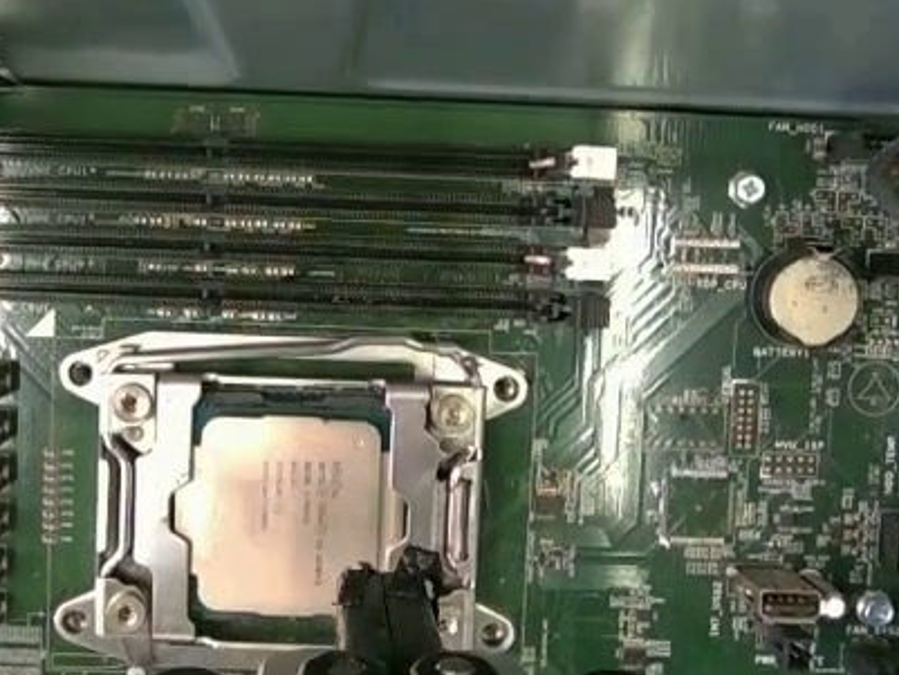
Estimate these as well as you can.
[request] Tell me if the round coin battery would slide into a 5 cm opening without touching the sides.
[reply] yep
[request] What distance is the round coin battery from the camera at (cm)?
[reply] 20
